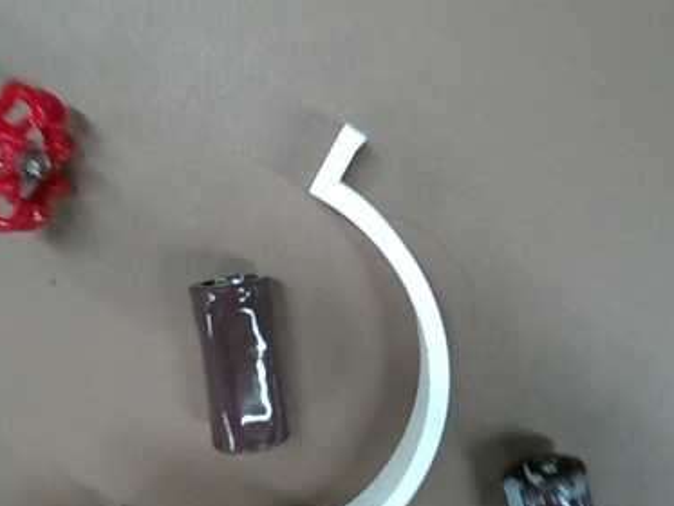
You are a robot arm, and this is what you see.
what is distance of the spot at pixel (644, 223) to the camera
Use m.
0.266 m
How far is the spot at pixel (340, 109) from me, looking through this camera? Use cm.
26.0 cm
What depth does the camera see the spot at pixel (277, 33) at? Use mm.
257 mm
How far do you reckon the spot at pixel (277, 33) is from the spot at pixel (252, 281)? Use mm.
89 mm
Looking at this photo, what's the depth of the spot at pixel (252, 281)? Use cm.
24.8 cm
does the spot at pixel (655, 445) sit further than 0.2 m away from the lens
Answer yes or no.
Yes
